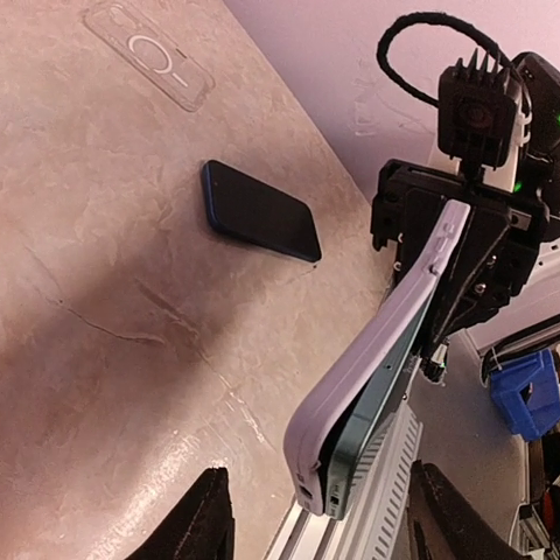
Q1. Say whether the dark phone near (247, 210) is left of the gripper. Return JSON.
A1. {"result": true}

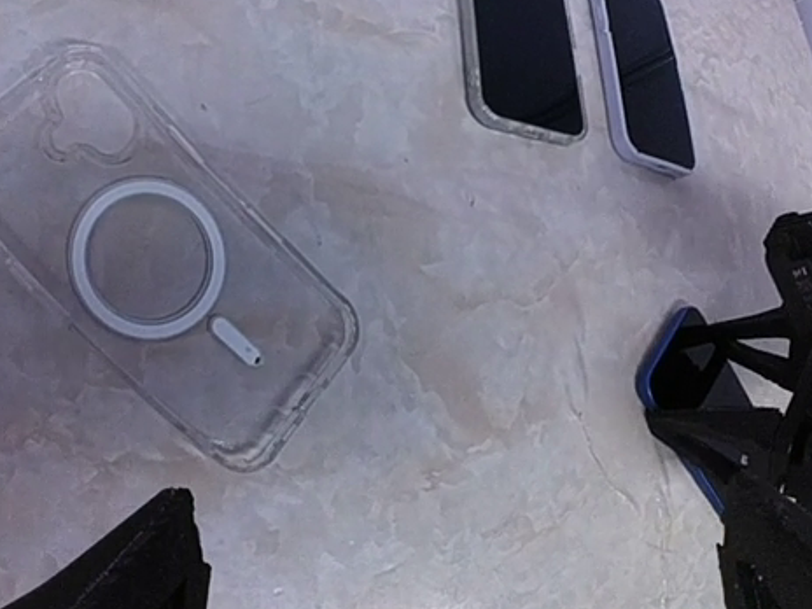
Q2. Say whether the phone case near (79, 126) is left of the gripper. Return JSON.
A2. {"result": true}

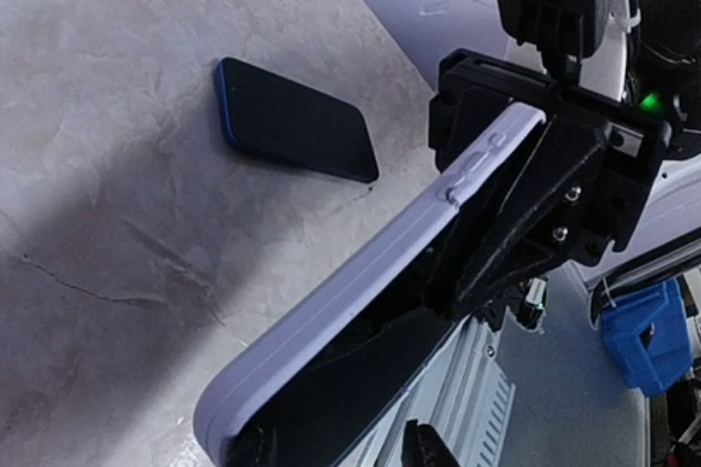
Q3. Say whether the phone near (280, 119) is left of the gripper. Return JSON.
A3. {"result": true}

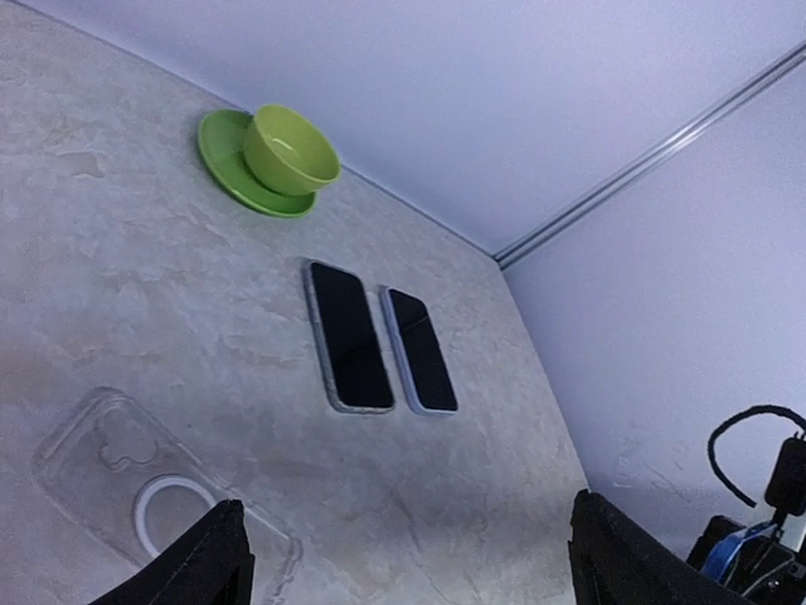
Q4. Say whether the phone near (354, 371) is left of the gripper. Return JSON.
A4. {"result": true}

